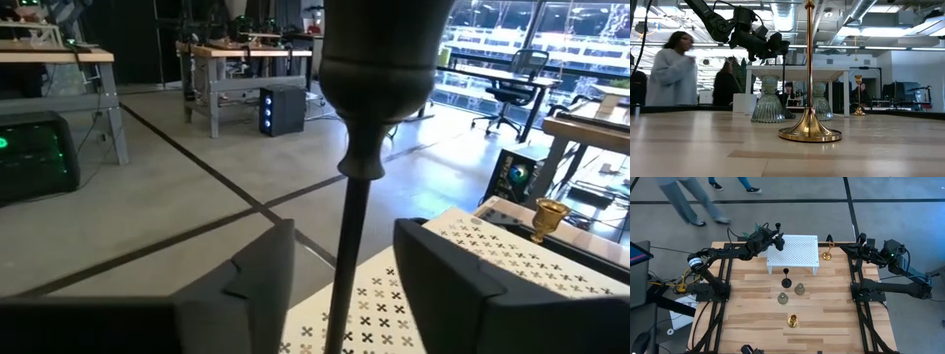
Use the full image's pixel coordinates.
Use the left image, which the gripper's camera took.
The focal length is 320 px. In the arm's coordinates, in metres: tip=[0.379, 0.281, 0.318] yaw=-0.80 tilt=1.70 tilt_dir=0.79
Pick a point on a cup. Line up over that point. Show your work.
Cup: at (546, 217)
Spot straight below the gripper: (338, 305)
Offset right in the image: about 0.248 m
Offset up in the image: about 0.231 m
Image right, in the arm's axes = (cos(yaw), sin(yaw)) = (cos(-0.80), sin(-0.80)) = (0.697, -0.717)
Image up, in the arm's axes = (-sin(yaw), cos(yaw)) = (0.717, 0.697)
Move = offset right * image right + offset up * image up = 0.248 * (0.697, -0.717) + 0.231 * (0.717, 0.697) = (0.338, -0.017) m
Goal = tip + move = (0.379, 0.281) + (0.338, -0.017) = (0.717, 0.264) m
Distance to move = sqrt(0.338^2 + (-0.017)^2) = 0.338 m
Lined up before the move (within 0.02 m)? 0.338 >= 0.02, so no
